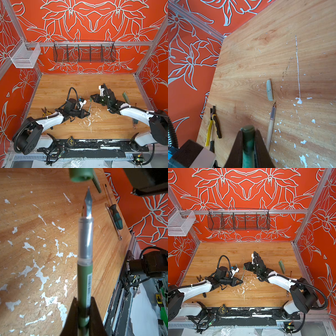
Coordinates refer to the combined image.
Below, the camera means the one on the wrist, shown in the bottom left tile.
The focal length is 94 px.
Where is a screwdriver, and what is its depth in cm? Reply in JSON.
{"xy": [116, 217], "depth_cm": 41.8}
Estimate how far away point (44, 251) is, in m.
0.174
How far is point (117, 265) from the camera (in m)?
0.367
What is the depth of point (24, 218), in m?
0.162
